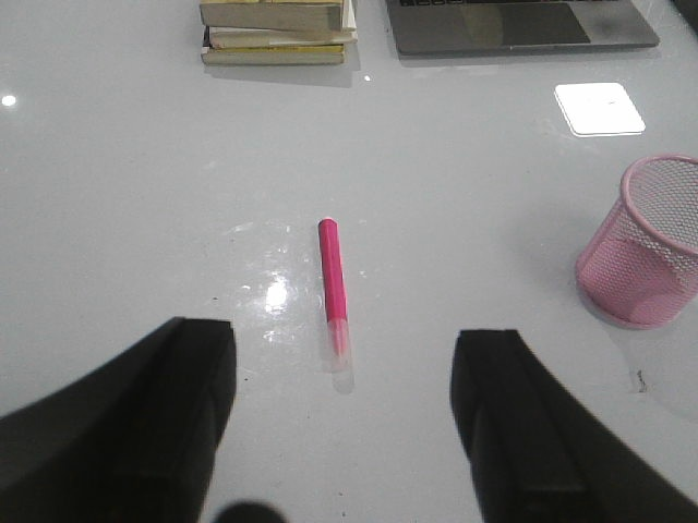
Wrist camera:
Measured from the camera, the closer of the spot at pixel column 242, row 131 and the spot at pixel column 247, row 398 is the spot at pixel column 247, row 398.
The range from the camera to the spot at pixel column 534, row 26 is 62.4 centimetres.
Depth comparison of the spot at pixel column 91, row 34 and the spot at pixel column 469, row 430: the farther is the spot at pixel column 91, row 34.
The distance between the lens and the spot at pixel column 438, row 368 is 38.0 centimetres.
